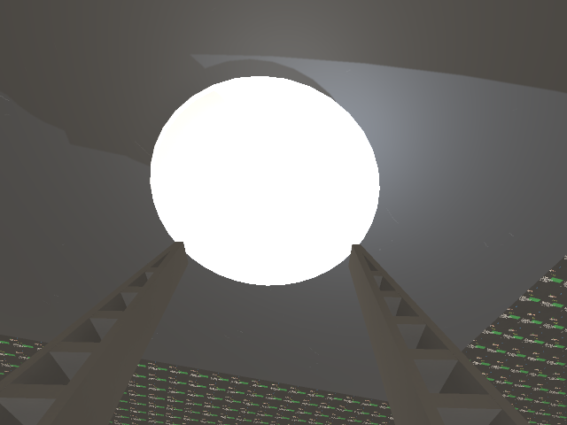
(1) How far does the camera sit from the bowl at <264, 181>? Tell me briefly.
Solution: Around 22.6 centimeters.
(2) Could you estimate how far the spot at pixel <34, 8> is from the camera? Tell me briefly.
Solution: About 17.1 centimeters from the camera.
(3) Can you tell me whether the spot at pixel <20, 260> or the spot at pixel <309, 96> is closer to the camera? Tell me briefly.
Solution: The spot at pixel <309, 96> is nearer.
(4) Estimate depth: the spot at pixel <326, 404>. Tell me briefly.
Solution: Its depth is about 225.5 centimeters.
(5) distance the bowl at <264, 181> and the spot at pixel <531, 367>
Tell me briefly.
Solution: It comes to 283.9 centimeters.
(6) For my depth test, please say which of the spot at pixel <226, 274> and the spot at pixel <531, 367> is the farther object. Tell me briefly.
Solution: The spot at pixel <531, 367> is further.
